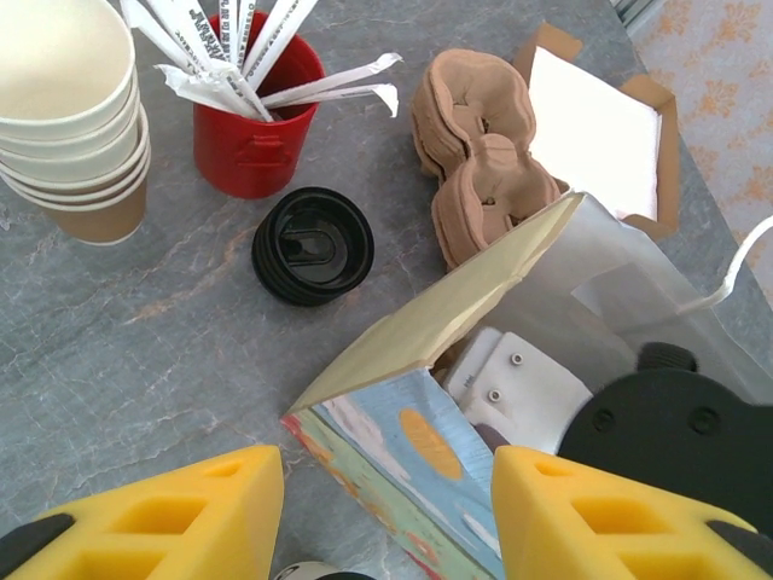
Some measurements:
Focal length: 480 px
(1) Viewing this photo on a small screen that starts at the top and scrolls down, which of the cup or the black lid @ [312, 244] comes into view first?
Solution: The cup.
(2) A scanner reads this picture one horizontal line at a time, beginning with the bottom line. Which of the black lid or the cup does it reach first?
Solution: The black lid.
(3) If the camera swivels sideways, in which direction, right or left, is the cup lost before it is ever centred?
Solution: Right.
(4) If the gripper pushed the cup sideways away from itself, which way would the cup slide, left or right, from the camera's view?
Solution: Left.
